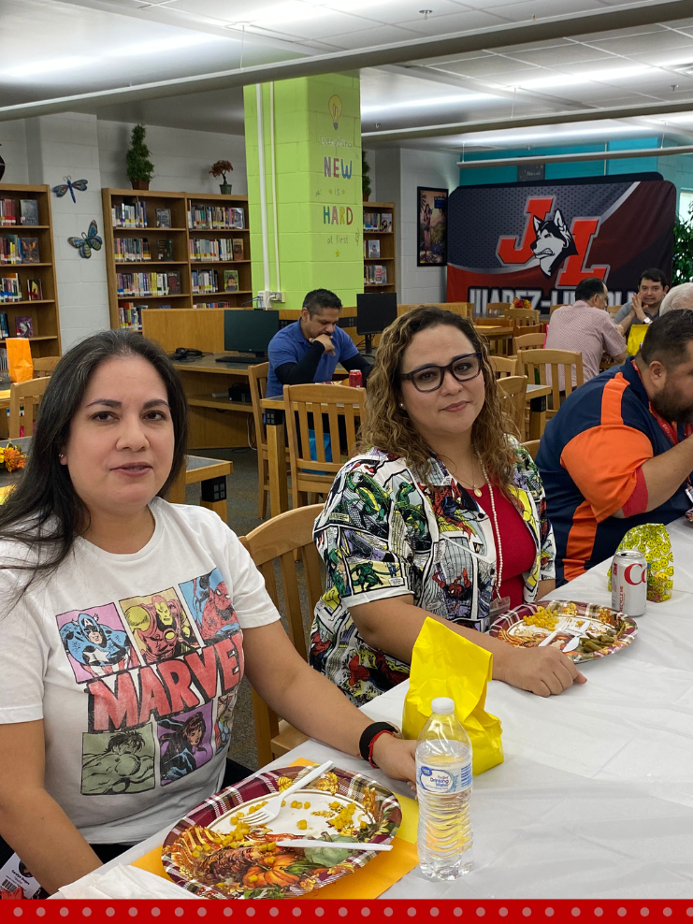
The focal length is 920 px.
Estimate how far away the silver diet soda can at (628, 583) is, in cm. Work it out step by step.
Opposite edges: (630, 549), (629, 616)
True size ≈ 12.3 cm
Apparent size = √((630 - 629)² + (616 - 549)²) = 67 px
Distance from the camera = focal length · true size / apparent size = 920 · 12.3 / 67 = 168.9 cm
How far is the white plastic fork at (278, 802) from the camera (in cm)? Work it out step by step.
Opposite edges: (249, 824), (333, 763)
True size ≈ 12.3 cm
Apparent size = √((333 - 249)² + (824 - 763)²) = 104 px
Distance from the camera = focal length · true size / apparent size = 920 · 12.3 / 104 = 108.8 cm
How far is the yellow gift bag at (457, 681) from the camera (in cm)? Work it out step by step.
Opposite edges: (428, 617), (478, 774)
True size ≈ 21.2 cm
Apparent size = √((478 - 428)² + (774 - 617)²) = 165 px
Distance from the camera = focal length · true size / apparent size = 920 · 21.2 / 165 = 118.2 cm
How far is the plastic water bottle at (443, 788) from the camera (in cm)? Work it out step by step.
Opposite edges: (444, 697), (443, 879)
True size ≈ 19.6 cm
Apparent size = √((444 - 443)² + (879 - 697)²) = 182 px
Distance from the camera = focal length · true size / apparent size = 920 · 19.6 / 182 = 99.1 cm
